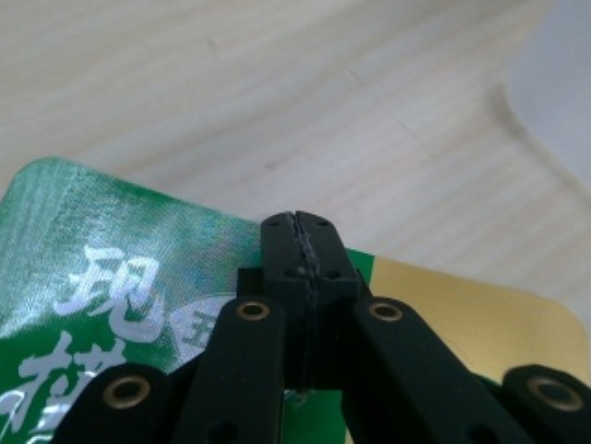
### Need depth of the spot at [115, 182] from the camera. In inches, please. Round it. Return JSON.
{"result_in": 5}

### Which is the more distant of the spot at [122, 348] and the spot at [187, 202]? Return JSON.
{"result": "spot at [187, 202]"}

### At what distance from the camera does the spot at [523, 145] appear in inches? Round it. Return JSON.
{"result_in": 6}

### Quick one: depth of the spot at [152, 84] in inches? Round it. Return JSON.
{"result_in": 5}

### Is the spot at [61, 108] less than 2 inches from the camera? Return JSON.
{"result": false}

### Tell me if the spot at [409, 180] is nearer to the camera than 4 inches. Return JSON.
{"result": false}

